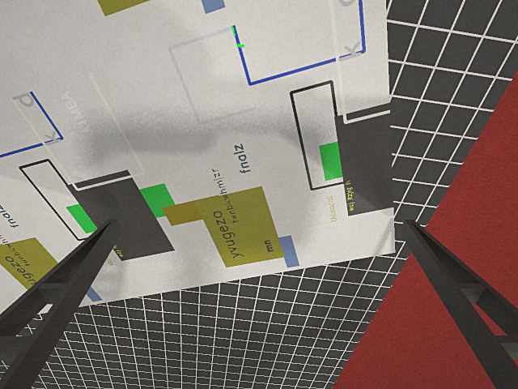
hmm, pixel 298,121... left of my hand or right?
For alignment with pixel 298,121, the direction of travel is right.
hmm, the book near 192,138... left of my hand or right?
For alignment with the book near 192,138, the direction of travel is left.
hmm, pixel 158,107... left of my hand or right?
For alignment with pixel 158,107, the direction of travel is left.
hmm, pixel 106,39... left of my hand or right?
For alignment with pixel 106,39, the direction of travel is left.
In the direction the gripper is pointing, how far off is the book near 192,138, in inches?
The book near 192,138 lies ahead of the gripper tips, along the gripper axis, by 0.4 inches.
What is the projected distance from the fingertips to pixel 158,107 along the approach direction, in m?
The remaining forward travel before the fingers are even with pixel 158,107 is 0.010 meters.
